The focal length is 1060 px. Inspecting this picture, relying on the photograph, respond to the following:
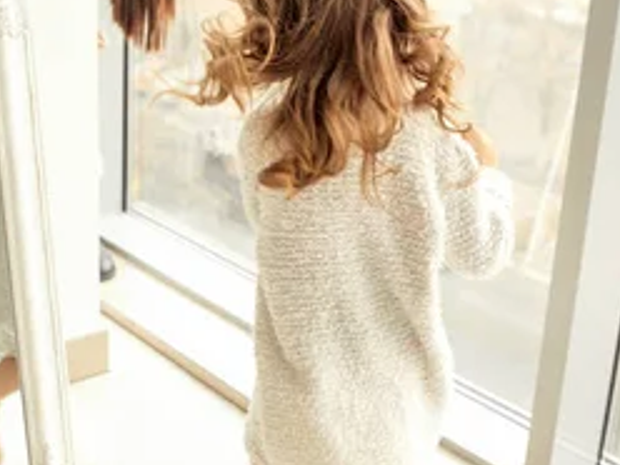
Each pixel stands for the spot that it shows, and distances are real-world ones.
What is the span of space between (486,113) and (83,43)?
843 mm

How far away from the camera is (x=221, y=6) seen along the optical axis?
9.51ft

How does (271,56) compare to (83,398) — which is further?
(83,398)

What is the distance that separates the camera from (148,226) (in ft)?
10.3

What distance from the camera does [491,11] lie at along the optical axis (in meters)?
2.15

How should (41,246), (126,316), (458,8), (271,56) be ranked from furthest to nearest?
(126,316)
(458,8)
(41,246)
(271,56)

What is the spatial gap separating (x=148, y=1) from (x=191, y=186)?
836 mm

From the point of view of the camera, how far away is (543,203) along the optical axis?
2.11m

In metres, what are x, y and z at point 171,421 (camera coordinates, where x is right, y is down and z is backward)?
(-0.29, 0.40, -2.27)

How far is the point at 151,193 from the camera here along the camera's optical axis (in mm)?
3203

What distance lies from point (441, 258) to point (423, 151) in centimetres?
16

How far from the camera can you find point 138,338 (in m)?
2.61

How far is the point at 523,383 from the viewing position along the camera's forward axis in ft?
7.28

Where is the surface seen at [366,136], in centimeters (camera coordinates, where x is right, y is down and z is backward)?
(7, -12, -129)

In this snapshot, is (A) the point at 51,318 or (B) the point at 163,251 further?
(B) the point at 163,251

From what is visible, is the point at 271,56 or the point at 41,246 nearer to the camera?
the point at 271,56

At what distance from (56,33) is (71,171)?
292 mm

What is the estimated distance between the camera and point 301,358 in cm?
142

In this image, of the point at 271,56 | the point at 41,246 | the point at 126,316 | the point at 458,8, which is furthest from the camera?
the point at 126,316

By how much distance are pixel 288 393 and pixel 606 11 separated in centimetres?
76

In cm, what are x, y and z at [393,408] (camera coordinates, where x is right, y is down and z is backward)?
(12, 24, -147)

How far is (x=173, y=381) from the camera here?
2423 millimetres

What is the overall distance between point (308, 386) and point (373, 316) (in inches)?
5.0
